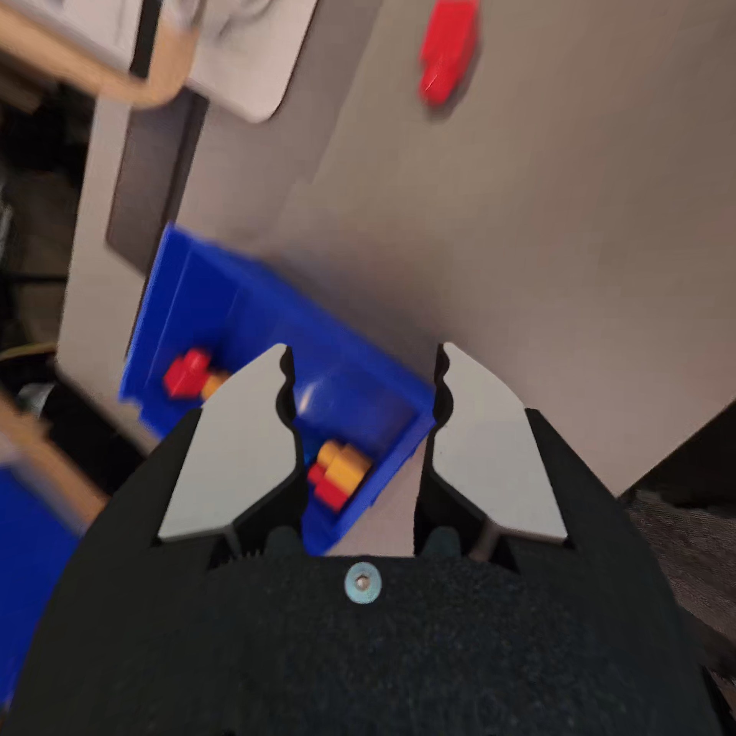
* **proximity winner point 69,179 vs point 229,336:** point 229,336
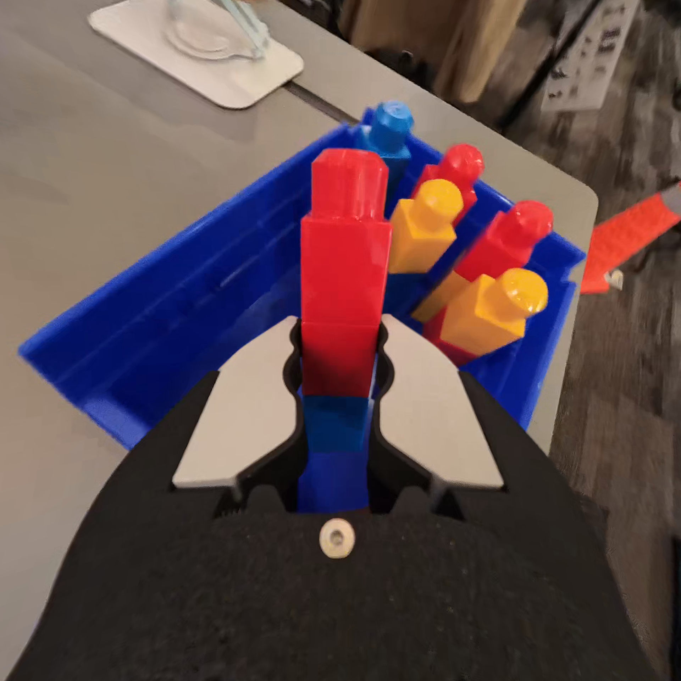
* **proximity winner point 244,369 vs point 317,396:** point 244,369
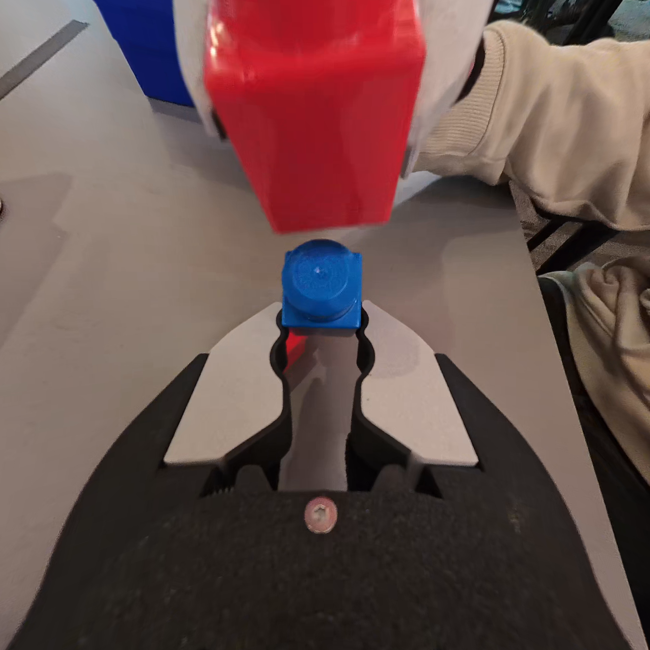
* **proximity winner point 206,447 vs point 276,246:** point 206,447
